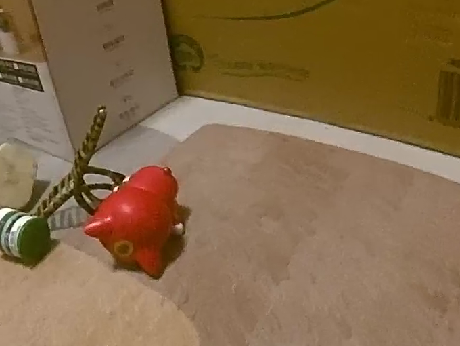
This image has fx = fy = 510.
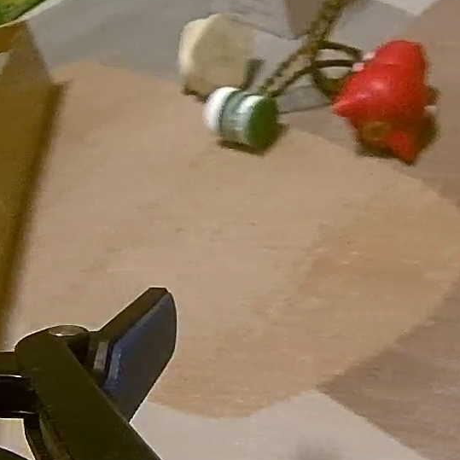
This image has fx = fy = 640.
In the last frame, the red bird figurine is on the right.
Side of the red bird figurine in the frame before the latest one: left.
